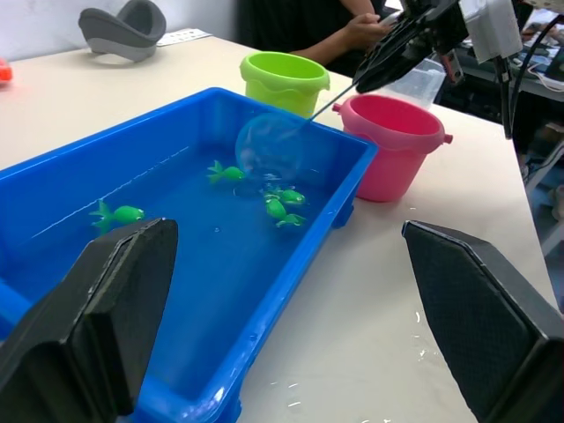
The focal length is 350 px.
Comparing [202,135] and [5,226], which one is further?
[202,135]

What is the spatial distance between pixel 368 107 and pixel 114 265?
33.3 cm

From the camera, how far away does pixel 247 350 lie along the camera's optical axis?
14.0 centimetres

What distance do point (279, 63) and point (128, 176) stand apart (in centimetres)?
24.3

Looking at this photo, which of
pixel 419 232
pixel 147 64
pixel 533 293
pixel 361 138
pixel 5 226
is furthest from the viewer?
pixel 147 64

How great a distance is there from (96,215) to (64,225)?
23 millimetres

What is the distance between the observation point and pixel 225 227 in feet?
0.931

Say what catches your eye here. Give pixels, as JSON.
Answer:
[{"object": "clear cup", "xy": [422, 77]}]

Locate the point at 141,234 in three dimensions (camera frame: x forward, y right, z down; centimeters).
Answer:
(7.2, -2.9, 0.5)

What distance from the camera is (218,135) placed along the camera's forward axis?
0.363 m

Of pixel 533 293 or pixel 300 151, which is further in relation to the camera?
pixel 300 151

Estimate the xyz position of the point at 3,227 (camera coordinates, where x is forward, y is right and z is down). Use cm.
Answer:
(21.2, -17.3, 1.1)

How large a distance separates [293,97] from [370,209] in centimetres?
14.7

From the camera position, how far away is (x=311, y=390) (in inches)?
7.77

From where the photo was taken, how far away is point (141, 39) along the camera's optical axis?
569 mm

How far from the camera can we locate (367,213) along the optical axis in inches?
13.74

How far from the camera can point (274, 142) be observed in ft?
1.112

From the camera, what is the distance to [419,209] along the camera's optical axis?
0.379m
